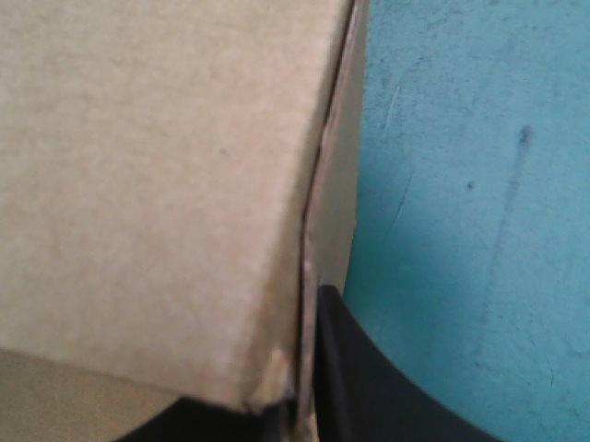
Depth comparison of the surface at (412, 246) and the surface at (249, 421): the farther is the surface at (412, 246).
